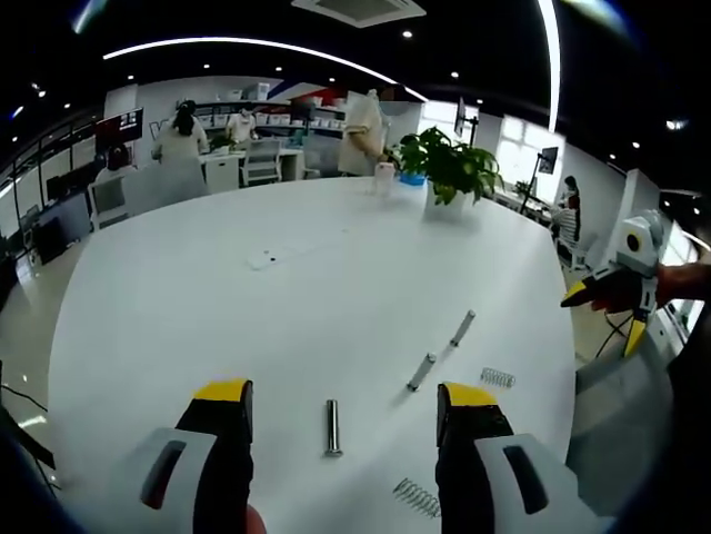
depth at pixel (x=242, y=106) ... 149.0 in.
further back: pixel (x=256, y=377) or pixel (x=394, y=211) ... Pixel (x=394, y=211).
Euclidean distance pixel (x=386, y=80) to pixel (x=288, y=367) ... 239.3 in.
camera range to pixel (x=227, y=293) ... 13.1 in.
